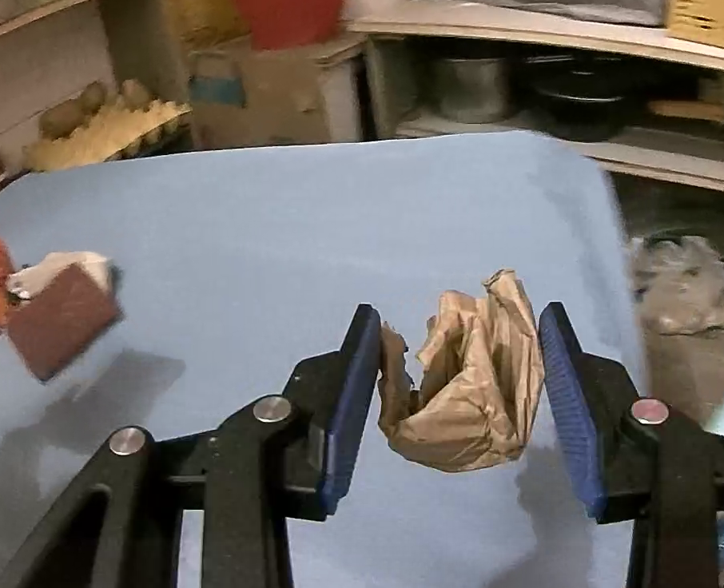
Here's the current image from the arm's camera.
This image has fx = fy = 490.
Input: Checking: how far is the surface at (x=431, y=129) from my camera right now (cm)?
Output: Around 81.9 centimetres.
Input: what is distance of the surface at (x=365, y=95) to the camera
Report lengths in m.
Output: Around 0.795 metres.
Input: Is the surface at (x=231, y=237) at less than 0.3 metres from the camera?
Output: No.
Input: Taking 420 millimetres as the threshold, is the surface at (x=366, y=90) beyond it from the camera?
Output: Yes.
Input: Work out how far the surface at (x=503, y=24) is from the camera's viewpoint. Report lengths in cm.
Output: Around 60.6 centimetres.
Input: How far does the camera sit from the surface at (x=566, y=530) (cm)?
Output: Around 18.2 centimetres.
